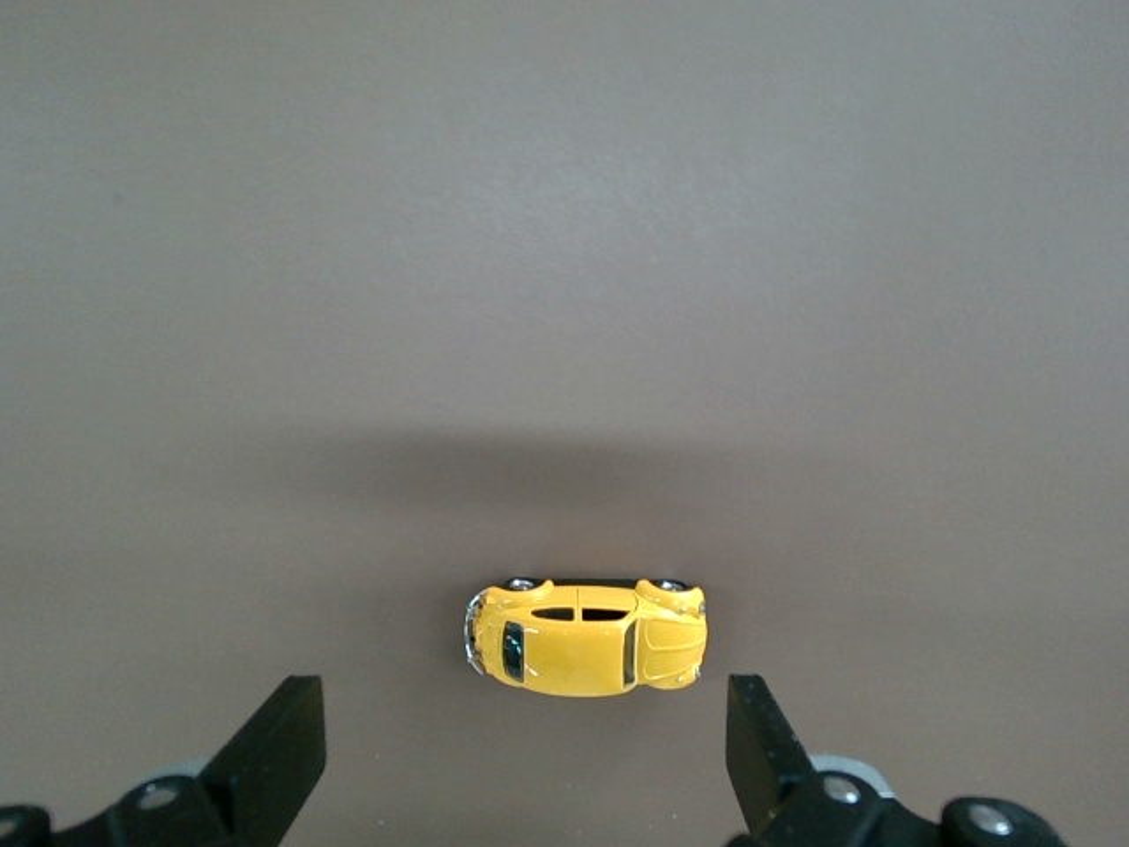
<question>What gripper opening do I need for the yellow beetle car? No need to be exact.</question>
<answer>50 millimetres</answer>
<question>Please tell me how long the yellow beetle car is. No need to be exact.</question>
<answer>110 millimetres</answer>
